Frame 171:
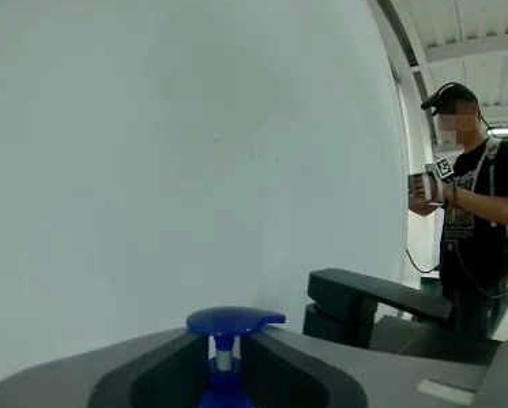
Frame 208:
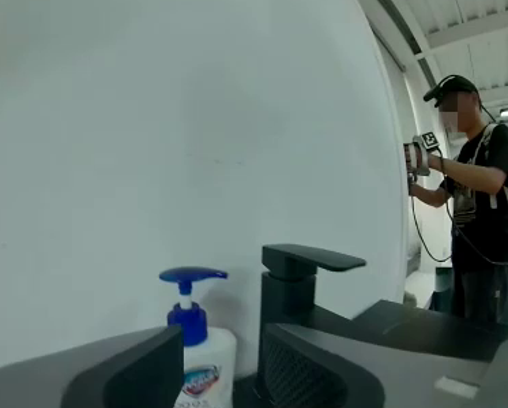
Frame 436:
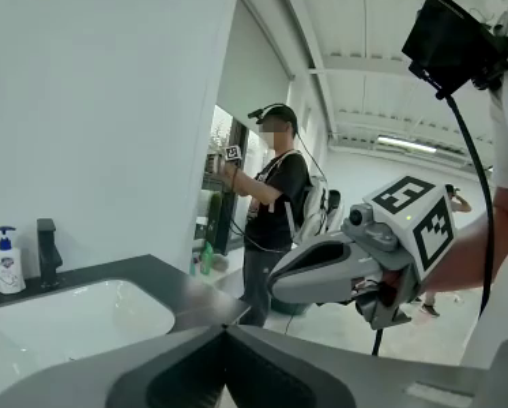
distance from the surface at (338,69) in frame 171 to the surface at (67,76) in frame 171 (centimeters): 35.5
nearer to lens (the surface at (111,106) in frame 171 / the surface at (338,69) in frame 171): surface at (111,106) in frame 171
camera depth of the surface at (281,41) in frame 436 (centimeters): 170.2
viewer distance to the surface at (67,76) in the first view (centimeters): 7.0
